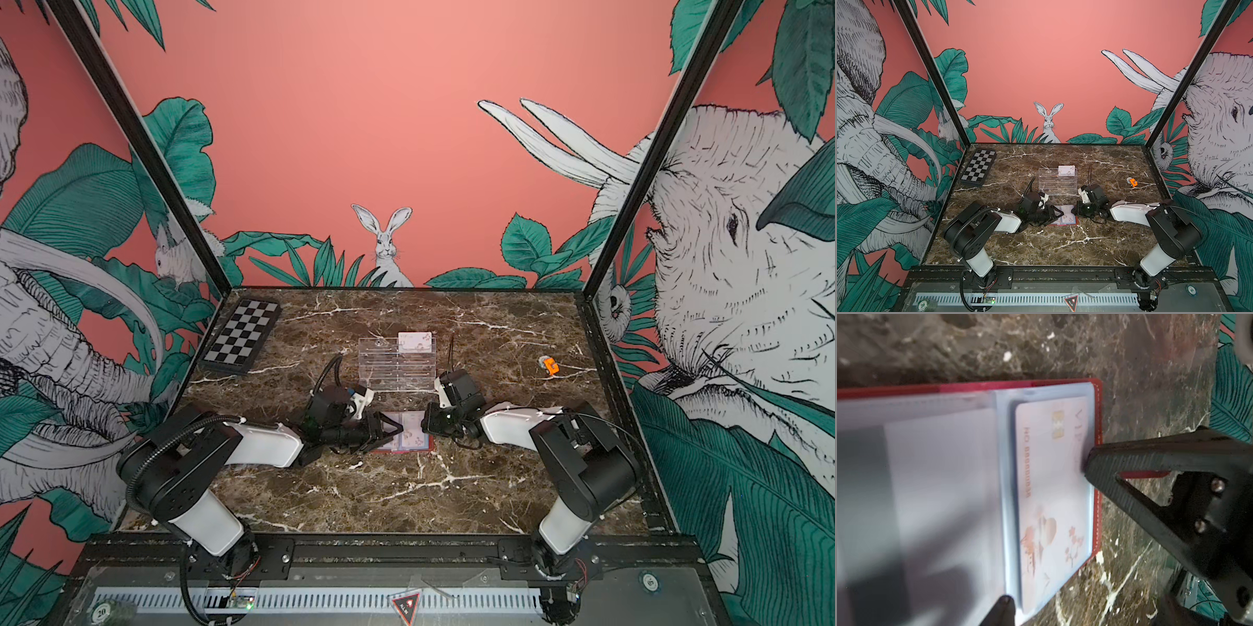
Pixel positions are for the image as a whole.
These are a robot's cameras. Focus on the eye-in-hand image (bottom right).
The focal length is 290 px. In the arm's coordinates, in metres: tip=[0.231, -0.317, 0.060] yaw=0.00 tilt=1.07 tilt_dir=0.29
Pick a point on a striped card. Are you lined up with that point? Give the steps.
Striped card: at (853, 508)
Spot straight below the gripper: (1005, 573)
Offset right in the image: about -0.044 m
Offset up in the image: about 0.043 m
Image right, in the arm's axes = (cos(yaw), sin(yaw)) = (cos(0.00), sin(0.00)) = (1.000, 0.000)
Image up, in the arm's axes = (-sin(yaw), cos(yaw)) = (0.000, 1.000)
Move = offset right * image right + offset up * image up = -0.044 * (1.000, 0.000) + 0.043 * (0.000, 1.000) = (-0.044, 0.043) m
New position = tip + move = (0.231, -0.317) + (-0.044, 0.043) = (0.187, -0.274) m
Length of the move = sqrt((-0.044)^2 + 0.043^2) = 0.062 m
Lined up (within 0.02 m)? 0.062 >= 0.02, so no
